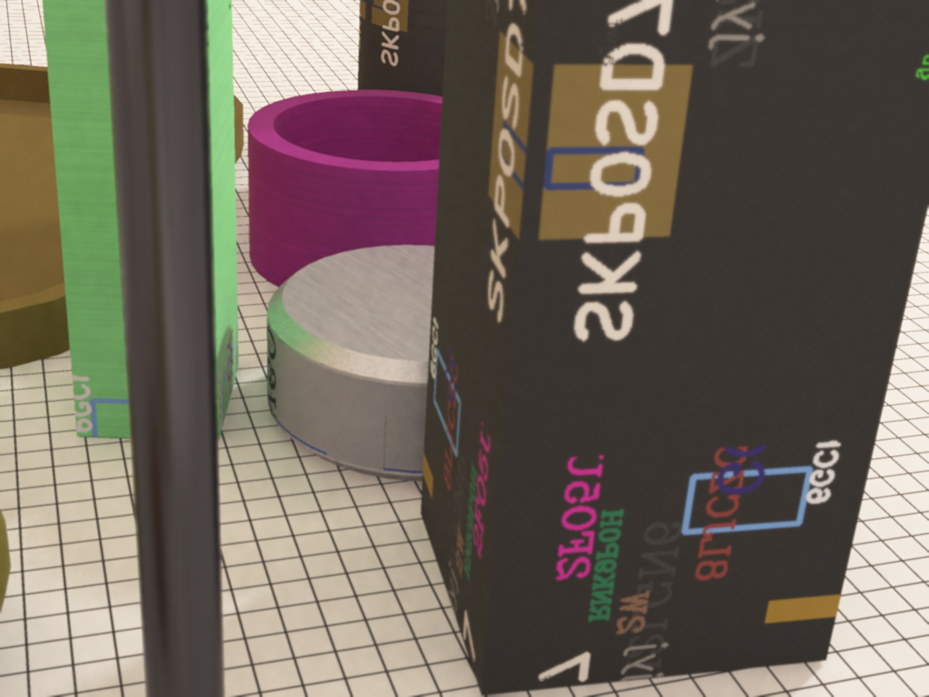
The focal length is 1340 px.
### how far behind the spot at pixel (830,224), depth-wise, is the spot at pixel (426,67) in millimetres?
262 mm.

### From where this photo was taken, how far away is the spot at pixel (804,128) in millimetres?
232 mm.

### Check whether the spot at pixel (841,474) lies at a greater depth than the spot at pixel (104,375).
No.

